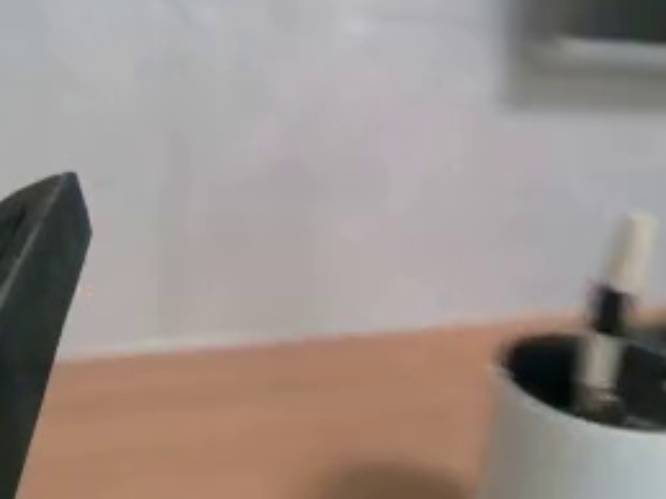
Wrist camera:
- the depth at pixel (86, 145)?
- It's about 0.816m away.
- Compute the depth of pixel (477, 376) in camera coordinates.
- 0.908m, roughly.
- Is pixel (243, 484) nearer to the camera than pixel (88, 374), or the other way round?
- Going with pixel (243, 484).
